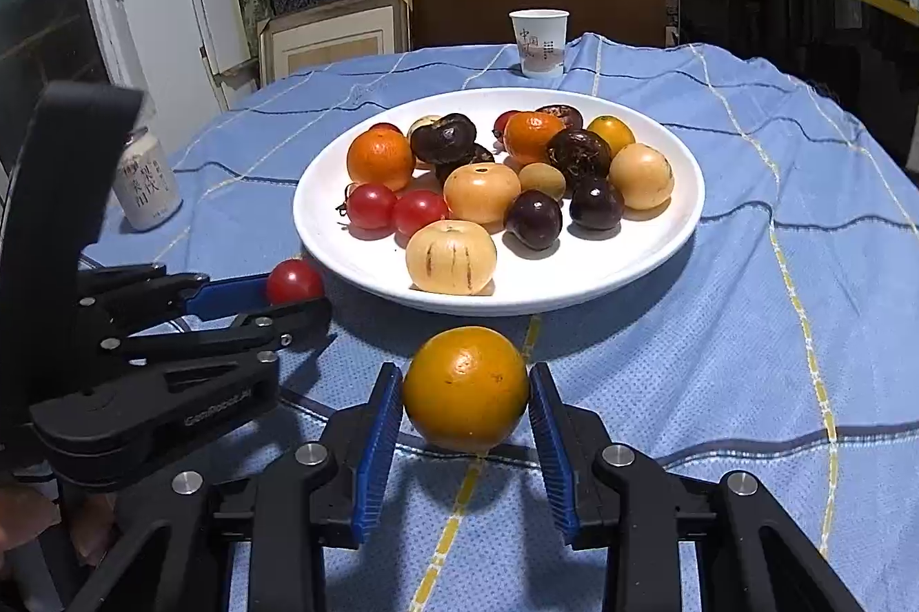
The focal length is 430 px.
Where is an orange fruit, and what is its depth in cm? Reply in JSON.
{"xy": [466, 388], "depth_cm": 10.9}
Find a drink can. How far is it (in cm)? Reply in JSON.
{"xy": [147, 188], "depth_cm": 31.3}
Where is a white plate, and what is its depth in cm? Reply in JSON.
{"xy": [664, 247], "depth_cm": 18.0}
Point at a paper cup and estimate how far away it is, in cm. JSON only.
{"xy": [538, 41], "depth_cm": 45.7}
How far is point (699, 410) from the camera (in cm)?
15.1
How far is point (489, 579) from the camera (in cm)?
11.4
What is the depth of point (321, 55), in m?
1.339
